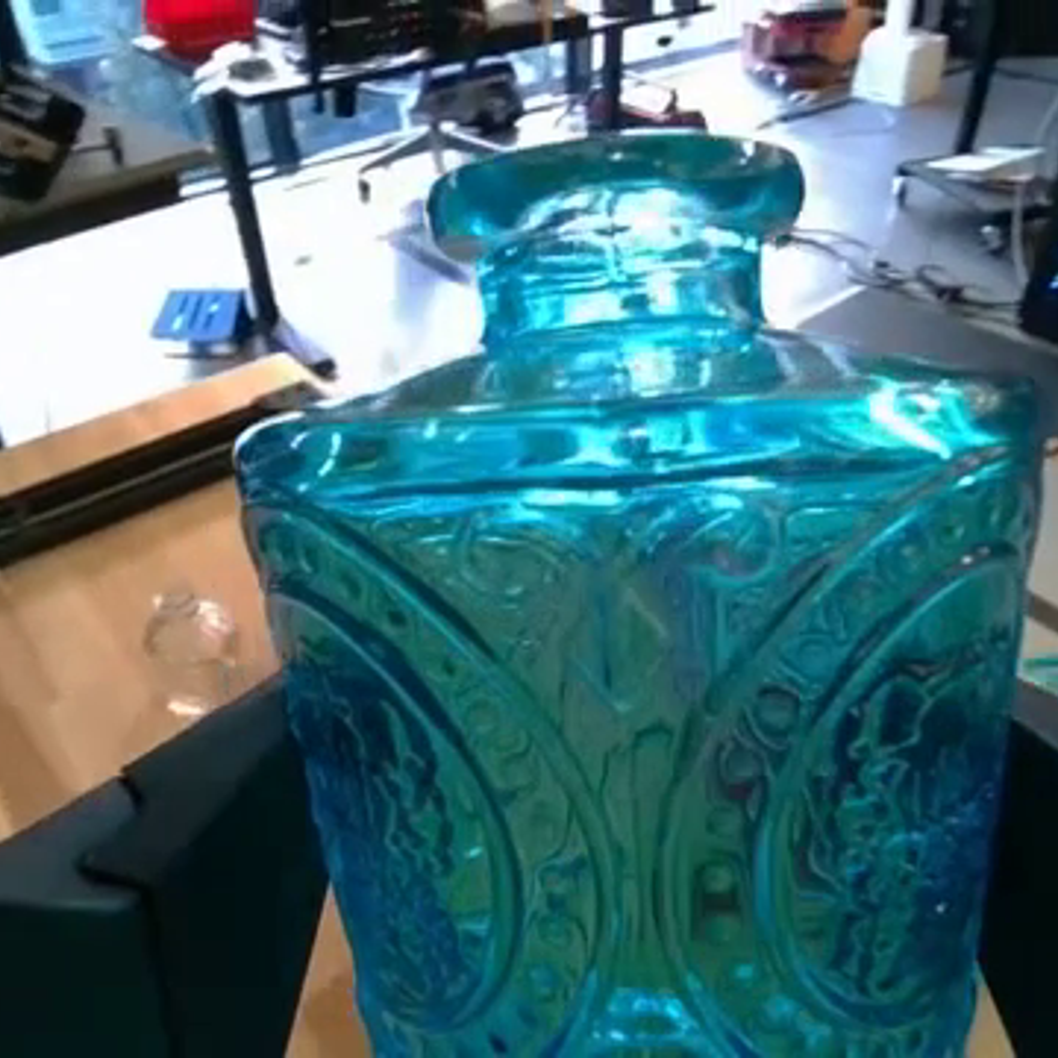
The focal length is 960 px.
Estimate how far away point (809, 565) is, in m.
0.063
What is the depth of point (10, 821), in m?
0.586
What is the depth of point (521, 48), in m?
2.593
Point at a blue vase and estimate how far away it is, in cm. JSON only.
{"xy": [639, 548], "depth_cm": 6.3}
